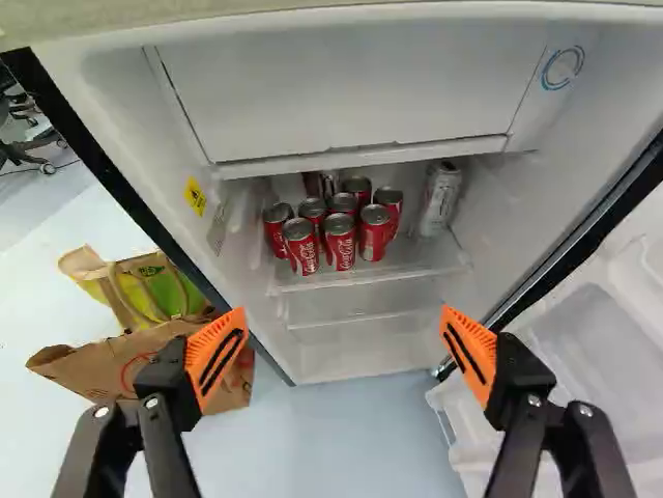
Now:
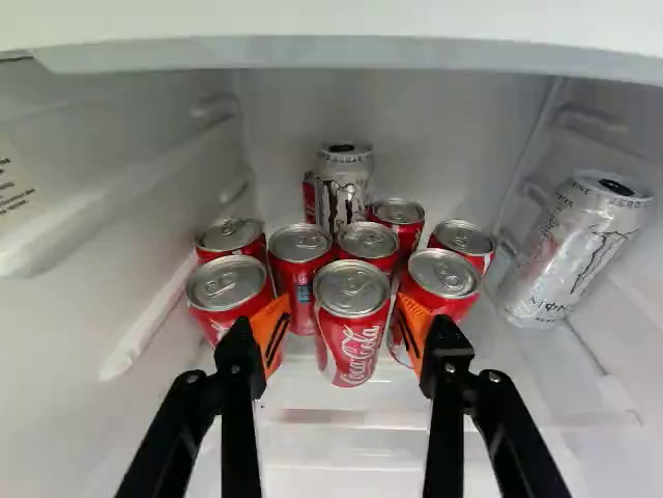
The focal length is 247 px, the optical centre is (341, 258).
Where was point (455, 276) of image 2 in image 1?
[380, 215]
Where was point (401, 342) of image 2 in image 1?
[364, 249]
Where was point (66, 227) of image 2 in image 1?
[241, 216]
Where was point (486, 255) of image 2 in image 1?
[397, 203]
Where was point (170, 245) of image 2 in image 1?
[256, 217]
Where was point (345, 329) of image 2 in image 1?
[338, 240]
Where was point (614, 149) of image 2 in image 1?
hidden
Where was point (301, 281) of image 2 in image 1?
[317, 225]
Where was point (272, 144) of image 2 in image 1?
hidden
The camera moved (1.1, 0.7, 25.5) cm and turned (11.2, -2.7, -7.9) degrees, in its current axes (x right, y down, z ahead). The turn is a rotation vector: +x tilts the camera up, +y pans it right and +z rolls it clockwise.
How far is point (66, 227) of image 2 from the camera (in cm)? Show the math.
Match in image 1: (241, 216)
Lens distortion: too large to triangulate
Depth ≈ 11.8 cm
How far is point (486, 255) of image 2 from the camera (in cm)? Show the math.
Match in image 1: (397, 203)
Lens distortion: small
Without the rotation = (397, 203) rotated by (-11.2, 2.7, 7.9) degrees = (412, 261)
Parallax in x = 412 - 486 = -74 px
Pixels from centre = 412 - 341 = 71 px
Depth = (focal length × move right - pixels from centre × move ahead) / parallax = (247 × 1.1 - 71 × 25.5) / (-74) = (271.7 - 1810.5) / (-74) = -1538.8 / (-74) = 20.8 cm
